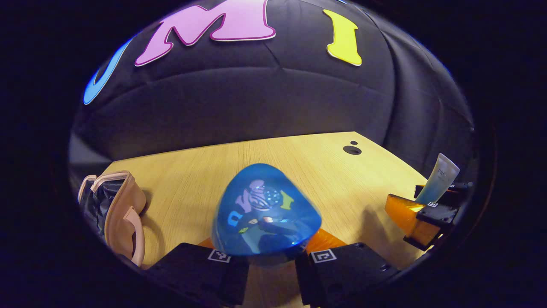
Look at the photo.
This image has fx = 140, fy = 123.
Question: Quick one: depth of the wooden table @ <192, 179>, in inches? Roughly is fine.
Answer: approx. 10in

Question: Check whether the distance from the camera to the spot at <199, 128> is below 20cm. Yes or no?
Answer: no

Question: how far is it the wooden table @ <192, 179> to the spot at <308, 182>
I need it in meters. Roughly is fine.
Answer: approx. 0.25m

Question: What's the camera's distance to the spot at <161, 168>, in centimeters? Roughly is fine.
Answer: approx. 30cm

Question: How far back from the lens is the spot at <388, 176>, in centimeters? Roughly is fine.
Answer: approx. 24cm

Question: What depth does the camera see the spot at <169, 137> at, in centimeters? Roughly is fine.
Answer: approx. 33cm

